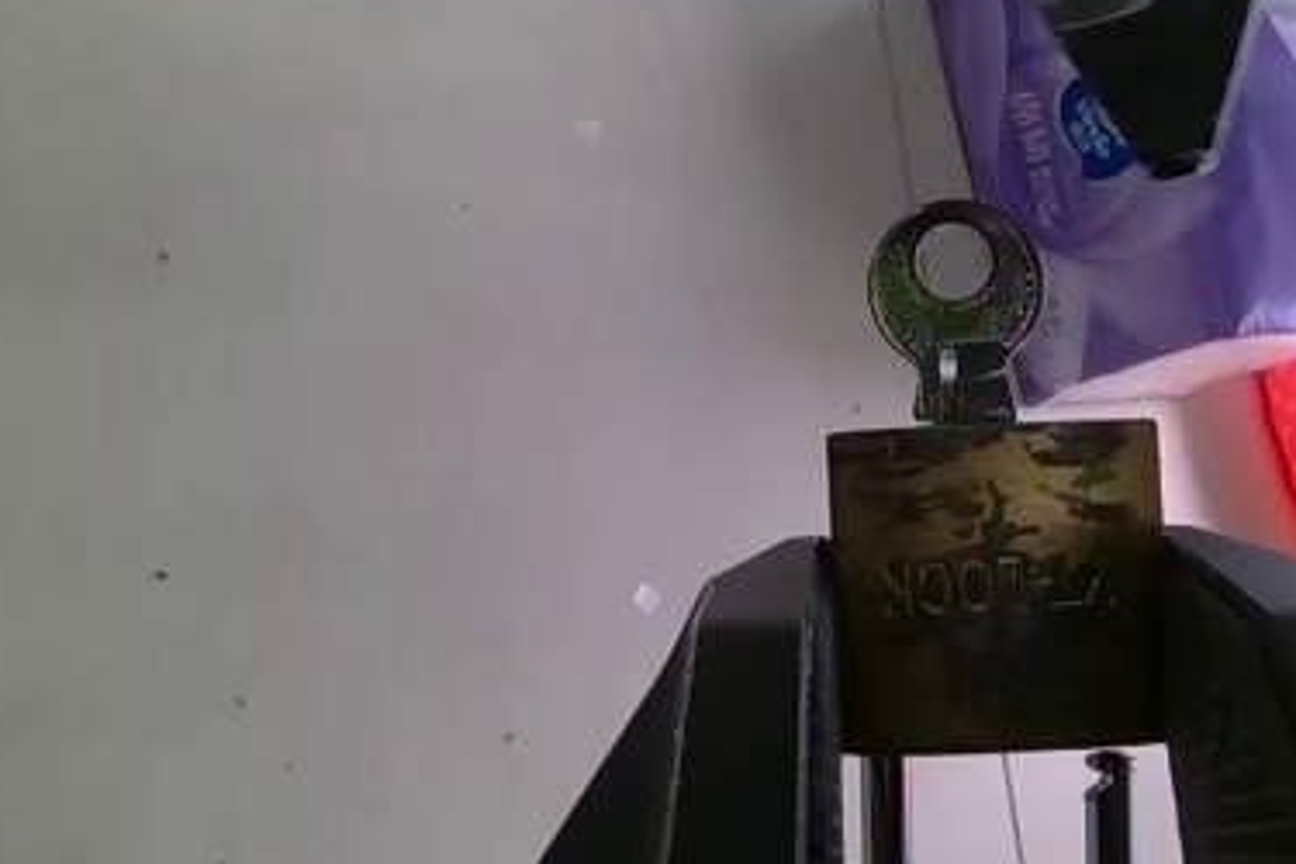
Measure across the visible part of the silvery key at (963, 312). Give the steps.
Real size ≈ 1.3 cm
Opposite edges: (872, 312), (1038, 312)
Size in pixels = 1038 - 872 = 166 px
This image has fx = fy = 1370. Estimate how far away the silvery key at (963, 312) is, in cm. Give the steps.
Depth = focal length · real size / size in pixels = 1370 · 1.3 / 166 = 10.7 cm
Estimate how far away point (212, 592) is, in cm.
20.6
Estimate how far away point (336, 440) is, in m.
0.228
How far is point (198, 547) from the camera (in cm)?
20.6
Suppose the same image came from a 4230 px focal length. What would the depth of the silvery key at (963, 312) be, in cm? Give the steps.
Depth = focal length · real size / size in pixels = 4230 · 1.3 / 166 = 33.1 cm
